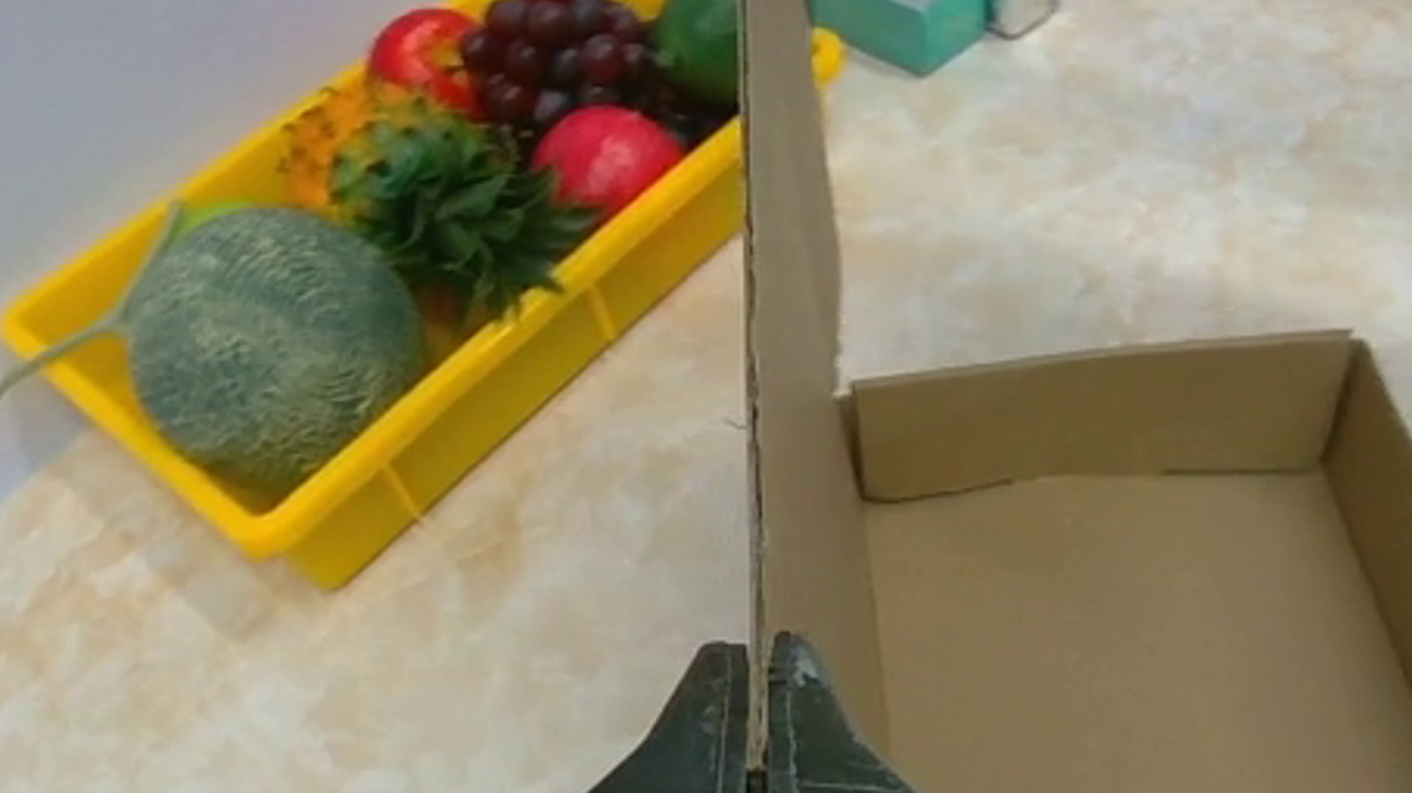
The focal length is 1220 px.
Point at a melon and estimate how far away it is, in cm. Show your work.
Location: (272, 328)
Edge pixels: (135, 277), (322, 464)
Apparent size = sqrt((322 - 135)**2 + (464 - 277)**2) = 264 px
Real size ~ 10.4 cm
Distance = focal length * real size / apparent size = 1220 * 10.4 / 264 = 48.1 cm
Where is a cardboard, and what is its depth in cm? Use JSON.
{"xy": [1149, 607], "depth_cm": 43.4}
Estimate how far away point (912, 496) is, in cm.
47.7
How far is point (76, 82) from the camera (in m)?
0.572
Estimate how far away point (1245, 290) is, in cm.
53.2
